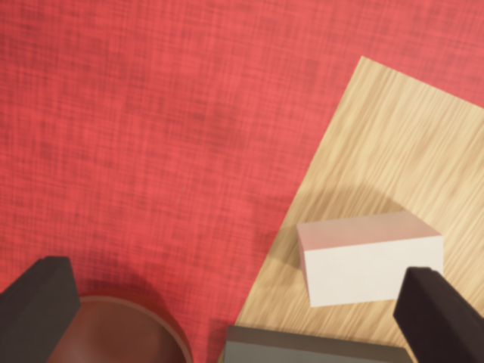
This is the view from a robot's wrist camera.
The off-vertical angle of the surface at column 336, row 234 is 0 deg.
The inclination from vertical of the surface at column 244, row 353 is 90 deg.
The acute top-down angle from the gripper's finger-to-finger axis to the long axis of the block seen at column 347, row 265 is 10 deg.
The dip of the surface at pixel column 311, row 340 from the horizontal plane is 90 deg.
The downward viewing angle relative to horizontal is 75 deg.
